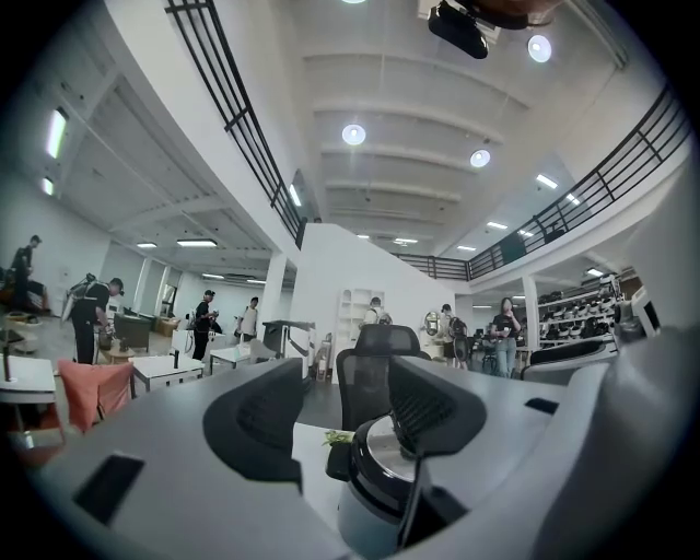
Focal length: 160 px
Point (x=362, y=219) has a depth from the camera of twenty-four feet.
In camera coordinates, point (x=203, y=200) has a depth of six feet.
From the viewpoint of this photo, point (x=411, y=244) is twenty-seven feet away.
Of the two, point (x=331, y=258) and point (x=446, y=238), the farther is point (x=446, y=238).
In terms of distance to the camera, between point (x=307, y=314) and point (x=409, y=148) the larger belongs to point (x=409, y=148).
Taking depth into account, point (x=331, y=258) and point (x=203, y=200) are nine feet apart.
